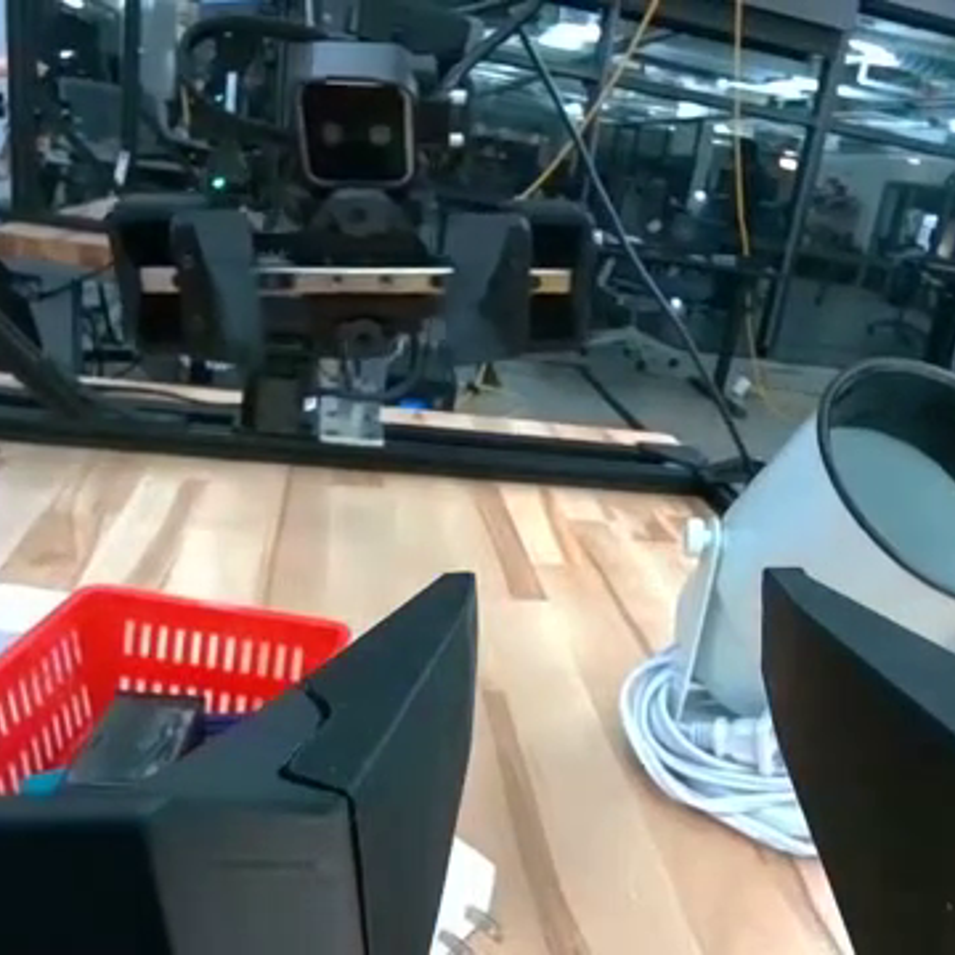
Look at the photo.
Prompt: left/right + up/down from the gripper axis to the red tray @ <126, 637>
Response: You'd move 19.0 cm left and 13.6 cm down.

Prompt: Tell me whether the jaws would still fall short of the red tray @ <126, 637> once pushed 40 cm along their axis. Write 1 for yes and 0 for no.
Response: 0

